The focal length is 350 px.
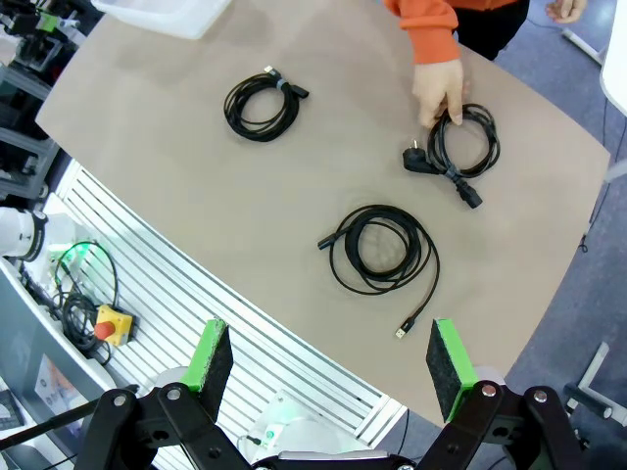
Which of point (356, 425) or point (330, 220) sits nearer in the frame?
point (330, 220)

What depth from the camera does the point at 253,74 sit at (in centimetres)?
60.4

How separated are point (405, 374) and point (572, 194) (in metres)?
0.427

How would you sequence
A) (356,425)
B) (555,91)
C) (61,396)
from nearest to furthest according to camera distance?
(356,425) < (61,396) < (555,91)

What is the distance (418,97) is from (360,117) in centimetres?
10.7

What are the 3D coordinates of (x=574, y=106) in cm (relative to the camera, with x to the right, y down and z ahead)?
(126.5, -65.9, 132.2)

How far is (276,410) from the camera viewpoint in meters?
0.684

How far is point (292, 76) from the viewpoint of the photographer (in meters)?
0.592

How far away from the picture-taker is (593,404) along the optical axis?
0.980 meters

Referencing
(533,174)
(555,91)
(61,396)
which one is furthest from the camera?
(555,91)

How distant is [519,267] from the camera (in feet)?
1.688

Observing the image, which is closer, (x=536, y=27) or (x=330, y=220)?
(x=330, y=220)

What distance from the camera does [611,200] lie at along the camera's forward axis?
1276mm

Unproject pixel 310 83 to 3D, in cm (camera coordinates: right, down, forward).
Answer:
(-0.9, -27.7, 58.6)

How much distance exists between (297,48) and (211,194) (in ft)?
1.029

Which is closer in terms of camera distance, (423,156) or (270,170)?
(423,156)

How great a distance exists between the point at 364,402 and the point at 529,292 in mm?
387

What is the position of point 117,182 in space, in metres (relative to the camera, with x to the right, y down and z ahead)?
(-0.394, -0.116, 0.628)

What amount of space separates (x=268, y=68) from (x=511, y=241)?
513mm

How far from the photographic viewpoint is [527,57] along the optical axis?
136.9cm

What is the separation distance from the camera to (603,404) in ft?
3.043

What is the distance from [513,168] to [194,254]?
1.850 feet

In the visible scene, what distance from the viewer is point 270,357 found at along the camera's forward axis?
70.4 cm
